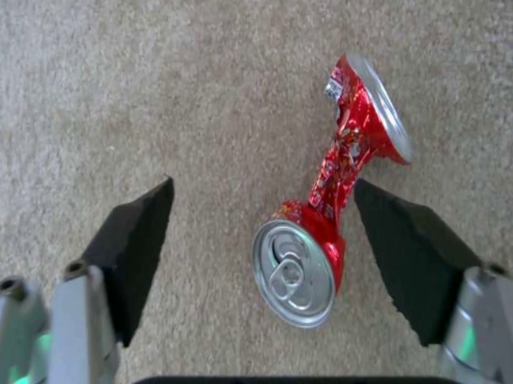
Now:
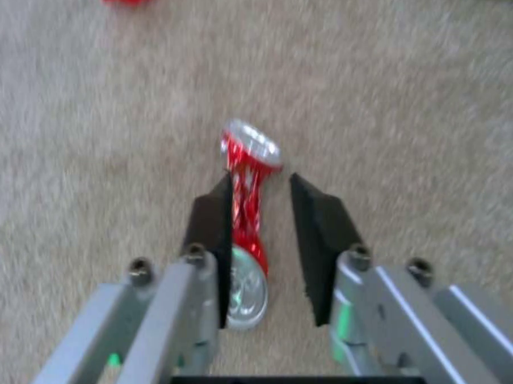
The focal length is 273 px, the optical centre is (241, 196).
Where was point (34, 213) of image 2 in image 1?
[37, 199]
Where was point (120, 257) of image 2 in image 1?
hidden
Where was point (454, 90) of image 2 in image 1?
out of view
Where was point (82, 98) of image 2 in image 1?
[65, 52]
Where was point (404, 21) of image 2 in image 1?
out of view
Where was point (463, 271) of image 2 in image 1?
out of view
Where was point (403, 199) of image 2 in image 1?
[499, 73]
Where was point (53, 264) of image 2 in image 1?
[67, 251]
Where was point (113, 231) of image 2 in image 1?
[125, 200]
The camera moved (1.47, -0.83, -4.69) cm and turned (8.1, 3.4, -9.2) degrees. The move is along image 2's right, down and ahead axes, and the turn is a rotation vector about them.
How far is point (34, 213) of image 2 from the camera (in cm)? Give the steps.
Same point in image 1: (37, 199)
Lens distortion: small
Corrected for the turn = (37, 199) rotated by (-8.1, -3.4, 9.2) degrees = (9, 203)
Parallax in x = 9 - 34 = -25 px
Pixels from centre = 9 - 241 = -232 px
Depth = (focal length × move right - pixels from centre × move ahead) / parallax = (273 × 1.47 - (-232) × (-4.69)) / (-25) = (401.31 - 1088.08) / (-25) = -686.77 / (-25) = 27.5 cm
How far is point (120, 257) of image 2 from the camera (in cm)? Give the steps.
Same point in image 1: hidden, so can't triangulate
Depth by eye ≈ 25.4 cm
